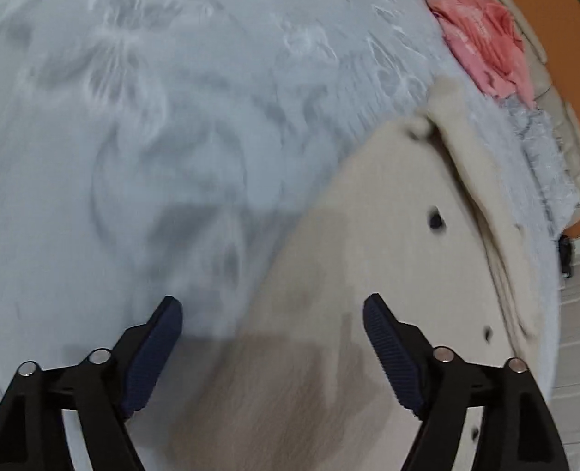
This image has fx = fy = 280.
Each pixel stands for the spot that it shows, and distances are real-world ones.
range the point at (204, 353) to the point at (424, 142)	275 millimeters.
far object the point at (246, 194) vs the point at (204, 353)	The point at (246, 194).
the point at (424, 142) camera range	265 millimeters.
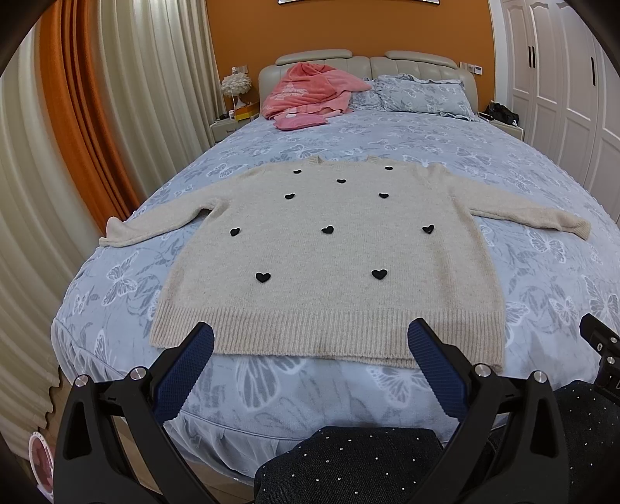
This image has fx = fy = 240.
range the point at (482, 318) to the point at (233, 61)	2530 millimeters.
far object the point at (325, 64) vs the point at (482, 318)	The point at (325, 64).
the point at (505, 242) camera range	324 millimeters.
